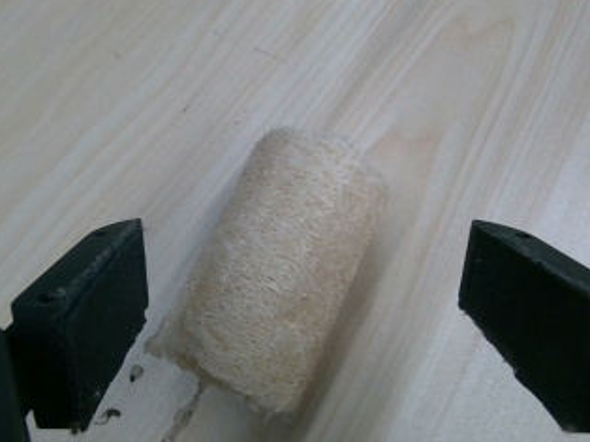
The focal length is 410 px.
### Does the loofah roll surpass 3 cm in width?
Yep

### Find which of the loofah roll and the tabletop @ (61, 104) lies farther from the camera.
The tabletop

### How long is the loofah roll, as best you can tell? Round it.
8 cm

